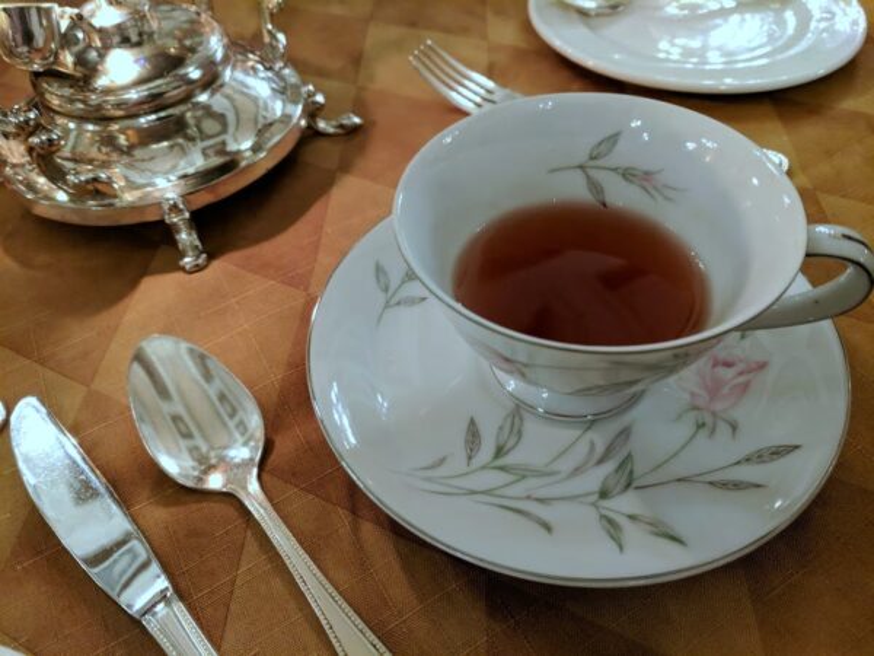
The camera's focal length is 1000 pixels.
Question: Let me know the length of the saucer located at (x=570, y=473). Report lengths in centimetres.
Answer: Roughly 13.3 centimeters.

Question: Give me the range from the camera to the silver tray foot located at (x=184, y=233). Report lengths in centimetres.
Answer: Roughly 33.3 centimeters.

